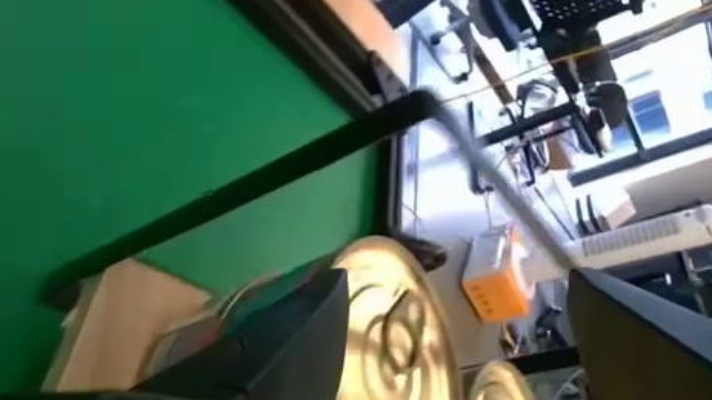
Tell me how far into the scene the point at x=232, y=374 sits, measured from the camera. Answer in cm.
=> 6.4
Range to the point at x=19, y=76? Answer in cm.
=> 23.2
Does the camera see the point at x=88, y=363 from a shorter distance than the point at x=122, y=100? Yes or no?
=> yes
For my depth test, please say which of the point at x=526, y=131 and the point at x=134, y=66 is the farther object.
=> point at x=526, y=131
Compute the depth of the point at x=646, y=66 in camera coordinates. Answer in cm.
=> 339.6
